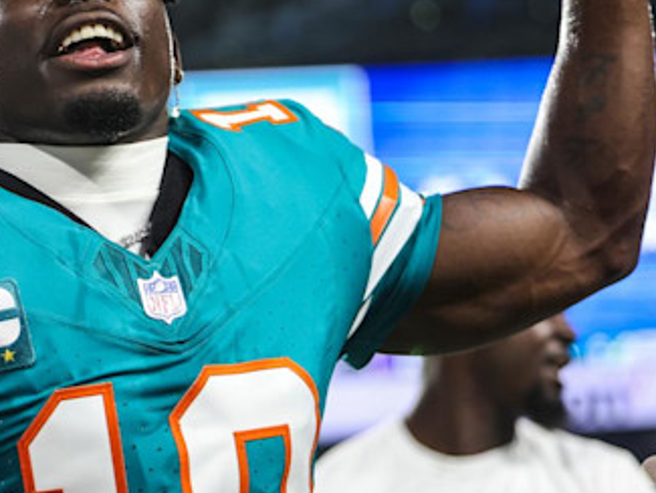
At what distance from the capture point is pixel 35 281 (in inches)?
90.8

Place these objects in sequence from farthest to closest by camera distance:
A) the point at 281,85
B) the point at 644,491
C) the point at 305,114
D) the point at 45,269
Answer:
1. the point at 281,85
2. the point at 644,491
3. the point at 305,114
4. the point at 45,269

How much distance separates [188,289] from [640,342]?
13.5m

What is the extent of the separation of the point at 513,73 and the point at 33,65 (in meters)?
13.2

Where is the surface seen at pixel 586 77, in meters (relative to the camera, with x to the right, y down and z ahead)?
(0.31, -0.21, 2.62)

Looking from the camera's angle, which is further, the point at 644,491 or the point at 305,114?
the point at 644,491

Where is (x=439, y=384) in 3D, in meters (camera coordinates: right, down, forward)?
(0.23, 0.28, 4.38)

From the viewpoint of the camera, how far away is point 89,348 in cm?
228

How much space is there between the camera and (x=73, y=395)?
2256mm

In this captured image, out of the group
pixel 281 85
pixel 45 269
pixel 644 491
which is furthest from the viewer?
pixel 281 85

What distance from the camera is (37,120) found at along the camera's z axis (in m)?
2.51

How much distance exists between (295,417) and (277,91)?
1316cm

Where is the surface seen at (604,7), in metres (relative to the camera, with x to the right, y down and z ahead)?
(0.34, -0.29, 2.63)

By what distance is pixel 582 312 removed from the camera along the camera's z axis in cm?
1573

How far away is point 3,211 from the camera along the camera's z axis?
2.38 metres

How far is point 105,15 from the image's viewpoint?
8.16 feet

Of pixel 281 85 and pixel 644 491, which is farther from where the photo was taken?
pixel 281 85

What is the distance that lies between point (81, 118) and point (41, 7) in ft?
0.51

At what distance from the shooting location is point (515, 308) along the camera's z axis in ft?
8.53

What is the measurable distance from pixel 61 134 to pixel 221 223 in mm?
222

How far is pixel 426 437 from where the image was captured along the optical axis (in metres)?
4.34

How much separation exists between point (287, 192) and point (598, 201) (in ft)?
1.25

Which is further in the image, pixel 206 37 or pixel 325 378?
pixel 206 37
